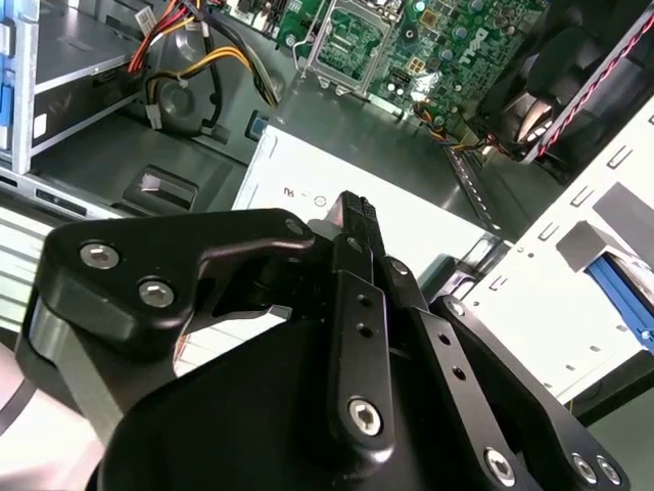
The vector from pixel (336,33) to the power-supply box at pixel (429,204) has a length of 16.1 centimeters.
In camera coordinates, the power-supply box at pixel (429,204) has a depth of 21.3 centimeters.
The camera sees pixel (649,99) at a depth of 16.4 centimeters.
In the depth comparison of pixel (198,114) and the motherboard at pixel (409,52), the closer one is the motherboard at pixel (409,52).
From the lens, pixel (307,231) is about 11.7 centimeters away.
